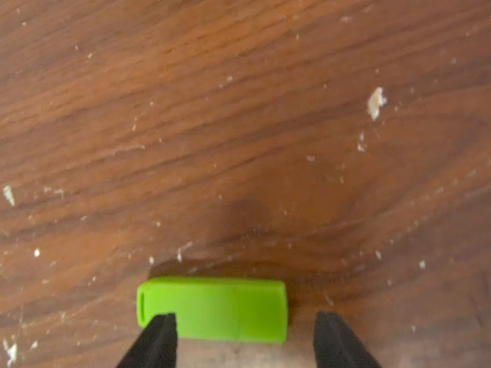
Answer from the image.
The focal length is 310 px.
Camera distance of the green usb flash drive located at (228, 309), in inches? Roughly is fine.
5 in
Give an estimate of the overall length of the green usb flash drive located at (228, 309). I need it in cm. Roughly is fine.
6 cm
